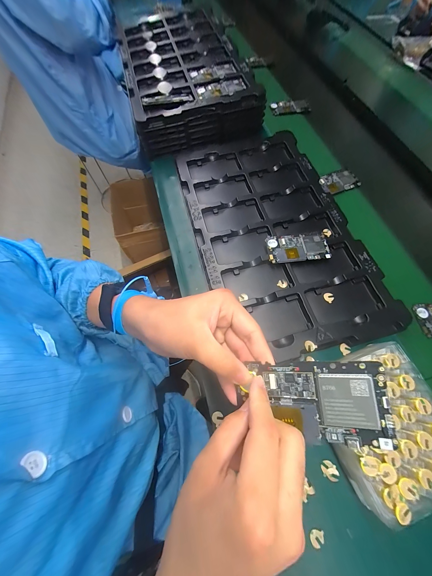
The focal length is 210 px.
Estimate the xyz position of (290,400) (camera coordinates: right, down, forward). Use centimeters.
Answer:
(6.8, 10.3, 19.2)

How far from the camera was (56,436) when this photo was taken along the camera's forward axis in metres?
0.19

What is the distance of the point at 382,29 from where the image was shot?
3.135 feet

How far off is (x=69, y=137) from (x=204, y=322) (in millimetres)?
1150

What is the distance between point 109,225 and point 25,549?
1.50m

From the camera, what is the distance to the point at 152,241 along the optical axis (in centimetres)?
97.7

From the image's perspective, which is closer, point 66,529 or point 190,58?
point 66,529

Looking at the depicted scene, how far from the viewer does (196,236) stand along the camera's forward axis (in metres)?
0.45

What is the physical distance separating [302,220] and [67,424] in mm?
516

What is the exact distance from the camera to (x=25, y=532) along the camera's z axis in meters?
0.15

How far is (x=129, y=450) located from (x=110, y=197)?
4.555ft

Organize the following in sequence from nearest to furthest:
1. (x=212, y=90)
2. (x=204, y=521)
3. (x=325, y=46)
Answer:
(x=204, y=521) < (x=212, y=90) < (x=325, y=46)

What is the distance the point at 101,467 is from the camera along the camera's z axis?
22.8 centimetres

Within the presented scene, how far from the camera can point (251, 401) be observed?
177 millimetres

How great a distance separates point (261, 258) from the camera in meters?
0.43

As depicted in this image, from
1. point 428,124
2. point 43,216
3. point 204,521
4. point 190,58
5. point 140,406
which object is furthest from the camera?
point 43,216

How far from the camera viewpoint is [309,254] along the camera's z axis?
1.396 feet

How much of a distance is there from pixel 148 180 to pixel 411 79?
3.779 feet

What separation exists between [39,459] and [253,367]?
19.8 centimetres

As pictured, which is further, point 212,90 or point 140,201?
point 140,201

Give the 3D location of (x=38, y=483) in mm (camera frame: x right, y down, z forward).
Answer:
(-140, 155, 166)

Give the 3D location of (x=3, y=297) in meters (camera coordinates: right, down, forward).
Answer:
(-0.195, 0.009, 0.192)

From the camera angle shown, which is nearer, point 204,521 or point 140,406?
point 204,521
